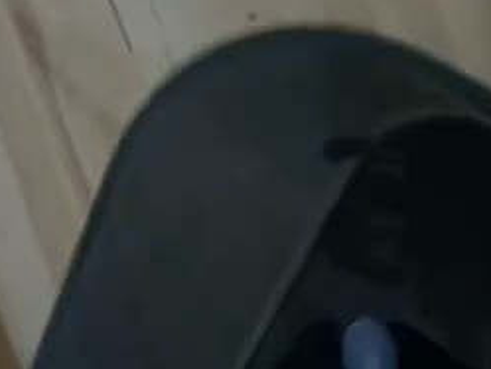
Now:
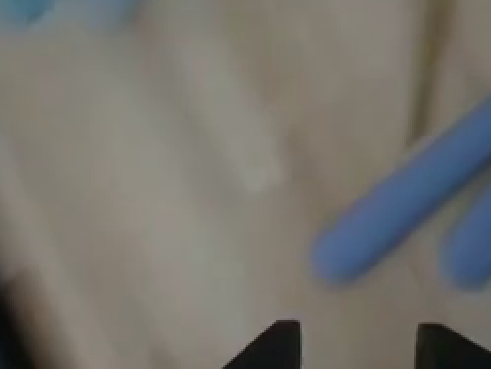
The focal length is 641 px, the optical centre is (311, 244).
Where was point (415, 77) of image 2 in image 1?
out of view
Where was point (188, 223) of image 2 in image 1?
out of view
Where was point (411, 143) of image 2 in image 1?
out of view
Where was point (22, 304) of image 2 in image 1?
out of view
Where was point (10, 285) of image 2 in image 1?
out of view
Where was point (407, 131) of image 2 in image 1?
out of view
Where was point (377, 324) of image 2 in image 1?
out of view
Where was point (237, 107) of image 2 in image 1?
out of view
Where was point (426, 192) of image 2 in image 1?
out of view
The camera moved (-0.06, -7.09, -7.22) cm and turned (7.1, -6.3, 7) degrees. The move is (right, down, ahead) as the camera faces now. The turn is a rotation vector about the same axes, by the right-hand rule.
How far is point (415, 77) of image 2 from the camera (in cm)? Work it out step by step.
In image 1: out of view, so can't triangulate
Depth by eye ≈ 19.4 cm
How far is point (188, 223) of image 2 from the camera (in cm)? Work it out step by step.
In image 1: out of view, so can't triangulate
Depth by eye ≈ 23.9 cm
